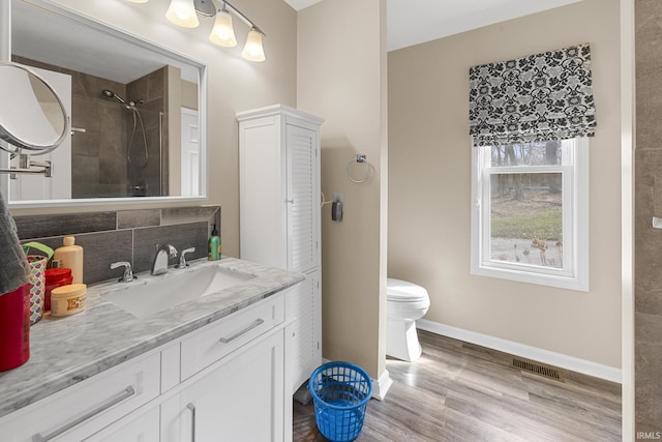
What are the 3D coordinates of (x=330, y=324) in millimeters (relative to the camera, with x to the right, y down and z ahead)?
(-4, 742, 2043)

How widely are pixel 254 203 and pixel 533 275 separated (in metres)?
2.20

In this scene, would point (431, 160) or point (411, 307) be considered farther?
point (431, 160)

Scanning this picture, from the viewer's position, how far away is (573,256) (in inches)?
85.0

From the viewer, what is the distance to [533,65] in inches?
84.9

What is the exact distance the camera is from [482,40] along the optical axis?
2.38 meters

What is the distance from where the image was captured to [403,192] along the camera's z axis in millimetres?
2793

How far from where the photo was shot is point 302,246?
173 centimetres

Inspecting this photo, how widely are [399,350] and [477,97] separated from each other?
2149mm

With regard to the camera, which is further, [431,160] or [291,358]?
[431,160]

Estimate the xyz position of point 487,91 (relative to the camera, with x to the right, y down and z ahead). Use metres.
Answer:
(1.28, -1.06, 2.32)

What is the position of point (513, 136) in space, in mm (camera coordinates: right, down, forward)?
(1438, -668, 2242)

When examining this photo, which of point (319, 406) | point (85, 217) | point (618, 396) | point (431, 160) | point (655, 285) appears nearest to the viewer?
point (655, 285)

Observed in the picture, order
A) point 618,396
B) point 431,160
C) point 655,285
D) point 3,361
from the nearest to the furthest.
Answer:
point 3,361, point 655,285, point 618,396, point 431,160

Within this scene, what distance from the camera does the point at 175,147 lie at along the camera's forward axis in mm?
1380

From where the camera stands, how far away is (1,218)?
53cm

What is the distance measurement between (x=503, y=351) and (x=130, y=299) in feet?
8.66

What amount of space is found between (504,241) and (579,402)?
1158mm

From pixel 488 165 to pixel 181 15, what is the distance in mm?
2382

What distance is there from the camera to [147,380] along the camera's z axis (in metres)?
0.70

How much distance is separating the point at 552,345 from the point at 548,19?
2.47 m

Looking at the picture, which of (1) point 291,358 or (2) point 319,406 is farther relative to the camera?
(2) point 319,406

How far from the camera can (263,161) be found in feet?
5.27
